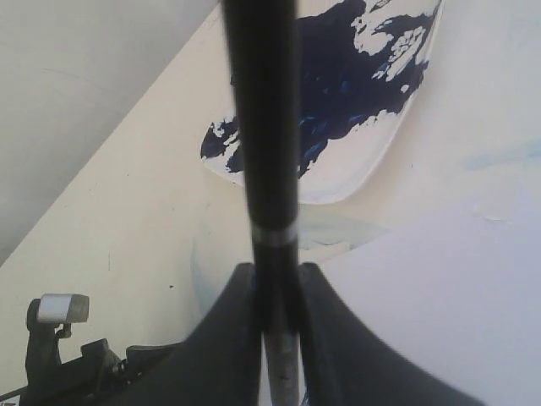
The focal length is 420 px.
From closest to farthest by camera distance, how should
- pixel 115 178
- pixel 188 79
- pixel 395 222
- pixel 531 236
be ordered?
pixel 531 236
pixel 395 222
pixel 188 79
pixel 115 178

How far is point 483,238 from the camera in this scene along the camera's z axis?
24.9 cm

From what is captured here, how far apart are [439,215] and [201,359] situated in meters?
0.234

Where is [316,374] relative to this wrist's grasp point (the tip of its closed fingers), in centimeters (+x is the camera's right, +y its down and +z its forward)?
(0.8, 0.3, -3.9)

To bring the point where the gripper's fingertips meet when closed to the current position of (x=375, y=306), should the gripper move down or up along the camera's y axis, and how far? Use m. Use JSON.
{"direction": "down", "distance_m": 0.048}

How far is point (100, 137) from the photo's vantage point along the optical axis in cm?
86.1

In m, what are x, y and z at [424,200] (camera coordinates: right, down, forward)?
(0.105, 0.010, 0.282)

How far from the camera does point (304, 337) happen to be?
0.326ft

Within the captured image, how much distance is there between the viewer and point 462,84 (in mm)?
291

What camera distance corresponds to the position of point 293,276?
0.095 meters

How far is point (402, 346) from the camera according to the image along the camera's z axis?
0.262 metres

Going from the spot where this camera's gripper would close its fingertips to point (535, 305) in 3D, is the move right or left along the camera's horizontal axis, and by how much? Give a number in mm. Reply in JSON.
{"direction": "right", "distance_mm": 137}

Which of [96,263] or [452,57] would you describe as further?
[96,263]

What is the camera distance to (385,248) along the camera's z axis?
29.2 centimetres

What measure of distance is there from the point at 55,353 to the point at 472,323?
1.043ft

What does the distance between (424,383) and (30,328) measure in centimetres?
34.8

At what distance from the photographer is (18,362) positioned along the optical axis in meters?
0.710

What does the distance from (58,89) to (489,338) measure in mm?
763

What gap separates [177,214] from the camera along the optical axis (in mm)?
505

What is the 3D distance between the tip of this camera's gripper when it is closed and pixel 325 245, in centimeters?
21.4

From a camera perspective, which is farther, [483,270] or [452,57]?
[452,57]

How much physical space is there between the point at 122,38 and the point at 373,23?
49.0 cm

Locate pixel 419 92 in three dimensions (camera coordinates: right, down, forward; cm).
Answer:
(11.2, -6.9, 31.4)

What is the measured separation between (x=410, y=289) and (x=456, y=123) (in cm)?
11.6

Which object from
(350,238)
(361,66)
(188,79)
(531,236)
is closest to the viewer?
(531,236)

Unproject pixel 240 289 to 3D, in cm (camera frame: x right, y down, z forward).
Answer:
(-0.7, 2.5, 10.1)

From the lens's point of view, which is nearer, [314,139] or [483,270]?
[483,270]
